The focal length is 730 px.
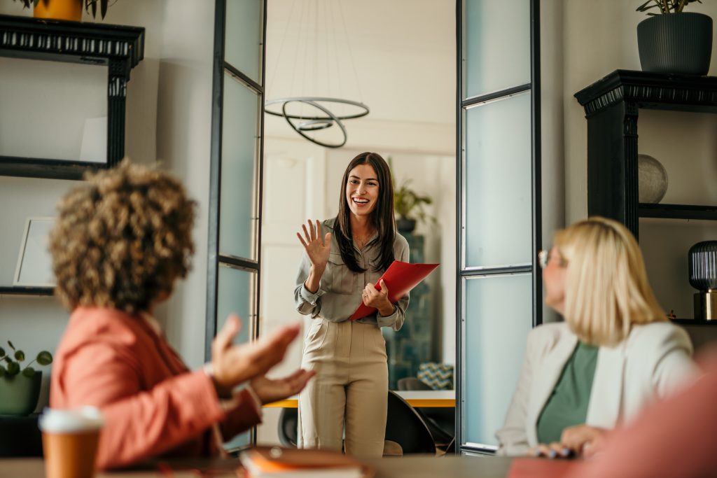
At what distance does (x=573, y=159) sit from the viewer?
3250 mm

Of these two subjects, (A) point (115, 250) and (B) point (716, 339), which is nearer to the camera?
(A) point (115, 250)

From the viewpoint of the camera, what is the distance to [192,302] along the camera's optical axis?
9.54 feet

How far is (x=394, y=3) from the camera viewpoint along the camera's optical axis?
501 centimetres

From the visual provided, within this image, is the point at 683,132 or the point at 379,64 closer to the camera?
the point at 683,132

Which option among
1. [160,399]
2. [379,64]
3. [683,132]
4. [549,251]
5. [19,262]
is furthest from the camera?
[379,64]

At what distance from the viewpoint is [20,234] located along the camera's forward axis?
9.44 ft

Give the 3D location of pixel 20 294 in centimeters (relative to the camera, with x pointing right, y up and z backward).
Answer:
(-125, -20, -268)

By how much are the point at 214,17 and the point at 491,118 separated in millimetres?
1257

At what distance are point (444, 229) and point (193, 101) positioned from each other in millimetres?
4058

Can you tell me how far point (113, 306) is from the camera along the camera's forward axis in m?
1.20

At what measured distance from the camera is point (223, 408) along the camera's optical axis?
115 cm

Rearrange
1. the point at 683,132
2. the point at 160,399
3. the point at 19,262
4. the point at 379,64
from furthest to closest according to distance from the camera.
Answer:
1. the point at 379,64
2. the point at 683,132
3. the point at 19,262
4. the point at 160,399

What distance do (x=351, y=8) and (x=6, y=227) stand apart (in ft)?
10.1

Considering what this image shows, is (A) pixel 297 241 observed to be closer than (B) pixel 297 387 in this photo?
No

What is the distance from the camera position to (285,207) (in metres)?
6.10

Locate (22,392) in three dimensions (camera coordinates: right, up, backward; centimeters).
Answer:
(-120, -55, -260)

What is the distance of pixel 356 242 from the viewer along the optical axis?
9.51ft

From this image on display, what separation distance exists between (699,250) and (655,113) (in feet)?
2.23

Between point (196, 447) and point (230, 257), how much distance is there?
1.65m

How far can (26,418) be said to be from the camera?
257cm

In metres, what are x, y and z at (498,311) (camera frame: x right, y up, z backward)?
(0.60, -0.31, -3.10)

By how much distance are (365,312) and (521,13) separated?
1.50 m
